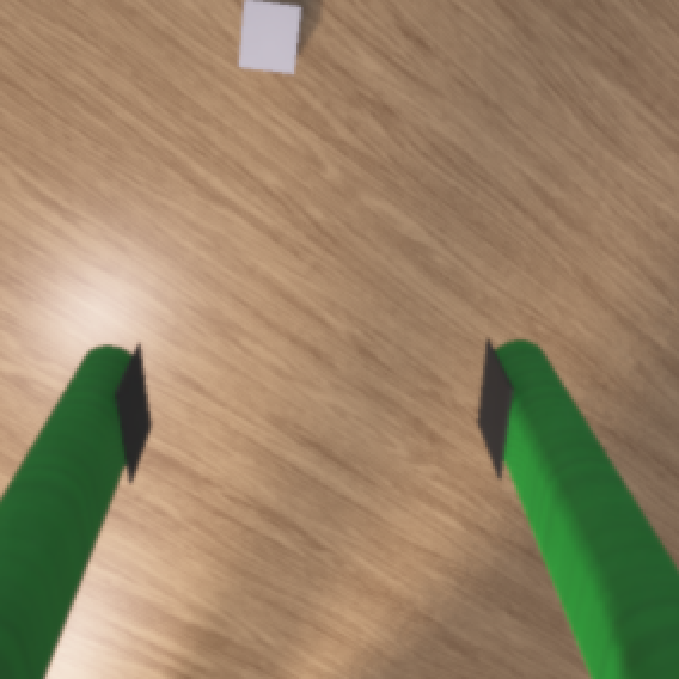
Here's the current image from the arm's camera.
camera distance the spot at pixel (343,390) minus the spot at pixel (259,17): 16 centimeters
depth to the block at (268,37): 31 centimeters
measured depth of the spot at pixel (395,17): 36 centimeters
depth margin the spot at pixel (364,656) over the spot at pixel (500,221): 15 centimeters
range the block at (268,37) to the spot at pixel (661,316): 36 centimeters
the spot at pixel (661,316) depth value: 49 centimeters
